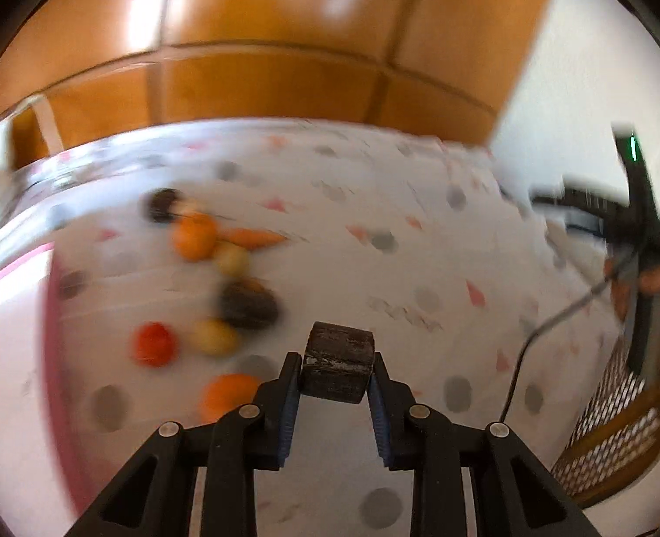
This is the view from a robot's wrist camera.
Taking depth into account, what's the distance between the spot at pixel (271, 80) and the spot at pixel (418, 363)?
453 mm
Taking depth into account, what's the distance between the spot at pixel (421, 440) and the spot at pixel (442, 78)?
632 mm
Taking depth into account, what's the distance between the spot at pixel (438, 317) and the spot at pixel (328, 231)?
140 mm
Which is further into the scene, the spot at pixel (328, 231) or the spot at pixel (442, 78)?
the spot at pixel (442, 78)
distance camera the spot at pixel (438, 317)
232 mm
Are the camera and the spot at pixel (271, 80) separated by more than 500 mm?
nope
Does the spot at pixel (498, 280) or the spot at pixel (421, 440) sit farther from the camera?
the spot at pixel (498, 280)
